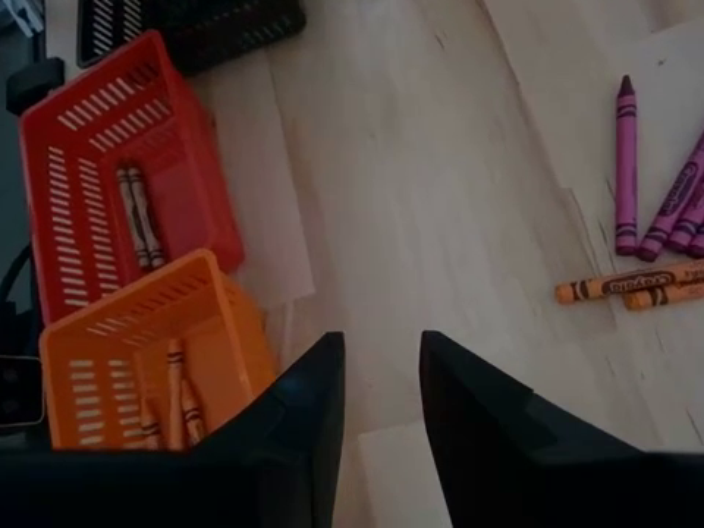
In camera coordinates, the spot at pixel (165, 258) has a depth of 11.9 inches.
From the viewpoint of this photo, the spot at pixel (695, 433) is 8.0 inches away.
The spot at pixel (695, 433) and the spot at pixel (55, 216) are 13.9 inches apart.
